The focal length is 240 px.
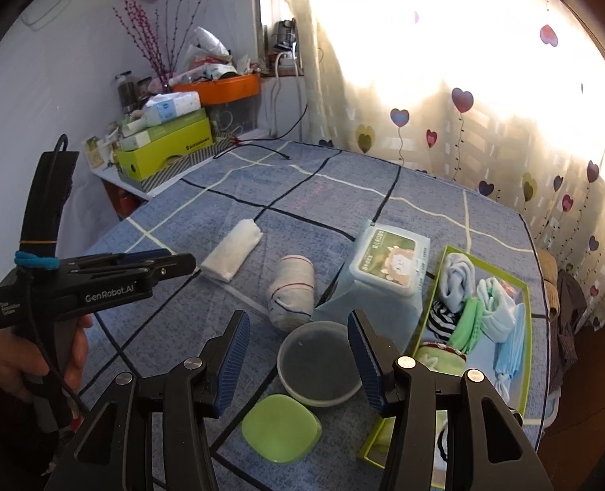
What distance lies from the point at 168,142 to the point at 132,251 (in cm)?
36.1

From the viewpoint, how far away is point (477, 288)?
0.698 feet

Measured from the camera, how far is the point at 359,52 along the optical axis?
17.73 inches

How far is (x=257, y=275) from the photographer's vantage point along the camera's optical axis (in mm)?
301

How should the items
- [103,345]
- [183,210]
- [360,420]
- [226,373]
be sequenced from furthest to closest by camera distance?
[183,210], [103,345], [360,420], [226,373]

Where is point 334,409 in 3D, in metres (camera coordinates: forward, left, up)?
(0.183, -0.030, -0.149)

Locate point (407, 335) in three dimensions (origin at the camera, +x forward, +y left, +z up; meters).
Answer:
(0.187, -0.092, -0.077)

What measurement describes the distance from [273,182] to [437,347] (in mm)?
405

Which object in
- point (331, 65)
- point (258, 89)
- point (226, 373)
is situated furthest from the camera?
point (258, 89)

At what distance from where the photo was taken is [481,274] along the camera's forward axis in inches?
10.73

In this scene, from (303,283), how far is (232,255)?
0.366 feet

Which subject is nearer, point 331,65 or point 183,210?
point 183,210

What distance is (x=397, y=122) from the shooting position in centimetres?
48.7

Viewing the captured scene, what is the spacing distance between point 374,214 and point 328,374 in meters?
0.29

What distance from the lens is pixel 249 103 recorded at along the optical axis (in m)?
0.73

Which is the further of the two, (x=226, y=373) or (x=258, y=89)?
(x=258, y=89)

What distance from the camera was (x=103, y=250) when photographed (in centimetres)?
34.2

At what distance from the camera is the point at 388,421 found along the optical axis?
0.492 feet

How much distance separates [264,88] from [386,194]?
0.58 metres

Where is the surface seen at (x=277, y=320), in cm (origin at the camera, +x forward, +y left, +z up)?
(22.6, 2.4, -7.3)

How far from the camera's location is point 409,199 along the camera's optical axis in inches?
16.77

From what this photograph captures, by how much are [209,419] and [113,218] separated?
1.21 metres

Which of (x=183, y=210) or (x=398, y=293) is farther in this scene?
(x=183, y=210)
